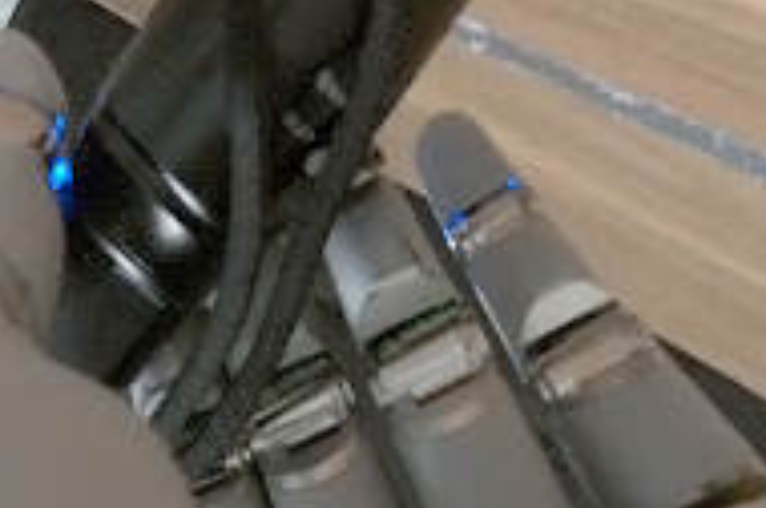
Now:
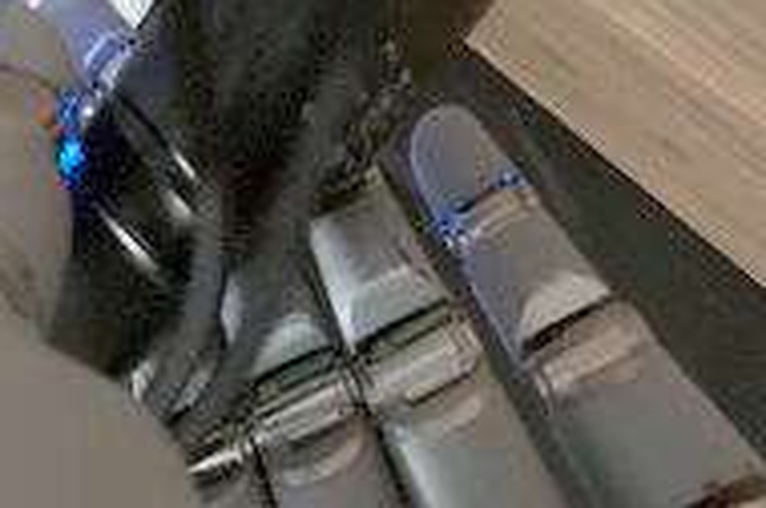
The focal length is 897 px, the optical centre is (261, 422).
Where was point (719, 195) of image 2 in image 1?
hidden
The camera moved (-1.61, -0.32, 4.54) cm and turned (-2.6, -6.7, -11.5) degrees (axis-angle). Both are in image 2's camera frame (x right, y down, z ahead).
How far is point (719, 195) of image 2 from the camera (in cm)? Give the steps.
Match in image 1: hidden, so can't triangulate
Depth ≈ 43.7 cm
